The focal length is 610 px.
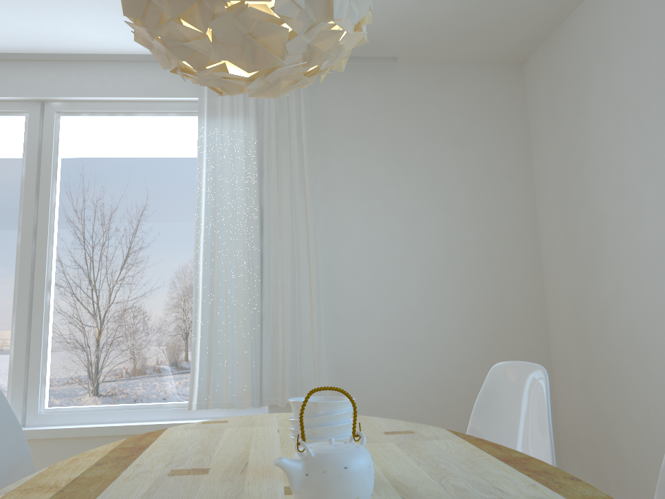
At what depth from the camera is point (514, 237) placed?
381cm

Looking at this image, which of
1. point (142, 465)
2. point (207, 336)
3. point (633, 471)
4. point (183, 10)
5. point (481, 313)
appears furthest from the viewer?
point (481, 313)

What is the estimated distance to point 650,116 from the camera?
8.80 ft

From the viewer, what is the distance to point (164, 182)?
3726 millimetres

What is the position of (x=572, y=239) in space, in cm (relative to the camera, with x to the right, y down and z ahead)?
(134, -6, 342)

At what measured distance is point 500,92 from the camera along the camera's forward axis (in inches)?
155

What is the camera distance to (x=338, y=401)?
133 cm

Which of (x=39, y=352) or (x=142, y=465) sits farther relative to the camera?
(x=39, y=352)

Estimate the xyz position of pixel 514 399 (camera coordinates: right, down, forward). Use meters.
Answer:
(0.64, 0.53, 2.20)

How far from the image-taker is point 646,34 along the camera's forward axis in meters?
2.67

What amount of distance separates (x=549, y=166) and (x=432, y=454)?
2.58 metres

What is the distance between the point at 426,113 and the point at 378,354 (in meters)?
1.54

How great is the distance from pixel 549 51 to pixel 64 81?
2942 mm

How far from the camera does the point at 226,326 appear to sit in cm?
346

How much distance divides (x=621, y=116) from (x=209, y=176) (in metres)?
2.25

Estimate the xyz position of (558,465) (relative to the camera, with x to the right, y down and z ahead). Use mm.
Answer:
(1319, 1255, 3658)

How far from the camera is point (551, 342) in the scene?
147 inches

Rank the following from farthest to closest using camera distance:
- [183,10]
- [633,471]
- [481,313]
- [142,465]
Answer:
[481,313], [633,471], [142,465], [183,10]

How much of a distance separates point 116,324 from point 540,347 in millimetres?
2534

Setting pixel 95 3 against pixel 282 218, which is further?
pixel 282 218

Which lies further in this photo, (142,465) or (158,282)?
(158,282)

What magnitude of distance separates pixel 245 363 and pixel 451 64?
2.29 m

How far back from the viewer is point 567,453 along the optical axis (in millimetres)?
3596
